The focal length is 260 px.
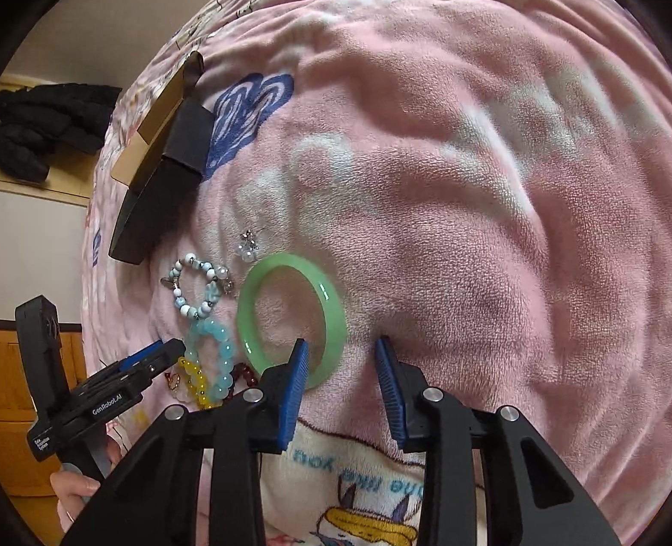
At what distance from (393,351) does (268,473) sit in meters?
0.12

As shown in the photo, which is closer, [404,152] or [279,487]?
[404,152]

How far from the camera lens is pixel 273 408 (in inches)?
2.87

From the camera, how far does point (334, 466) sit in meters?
0.12

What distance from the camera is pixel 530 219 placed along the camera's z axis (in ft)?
0.27

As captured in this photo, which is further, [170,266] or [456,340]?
[170,266]

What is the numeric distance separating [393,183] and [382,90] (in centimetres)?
5.7

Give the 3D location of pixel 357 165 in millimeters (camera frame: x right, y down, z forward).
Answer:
(10, -51, 117)

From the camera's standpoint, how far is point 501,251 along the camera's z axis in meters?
0.09

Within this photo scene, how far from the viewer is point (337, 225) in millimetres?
121

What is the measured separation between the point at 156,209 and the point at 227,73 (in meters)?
0.16

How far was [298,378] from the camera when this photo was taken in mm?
94

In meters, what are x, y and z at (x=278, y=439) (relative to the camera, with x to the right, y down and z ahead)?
(-0.016, 0.046, 0.062)

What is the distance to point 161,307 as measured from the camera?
209 millimetres

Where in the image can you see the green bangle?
(332,313)

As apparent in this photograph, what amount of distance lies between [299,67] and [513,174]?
0.533 ft

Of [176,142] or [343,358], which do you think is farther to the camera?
[176,142]

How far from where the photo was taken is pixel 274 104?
15.8cm
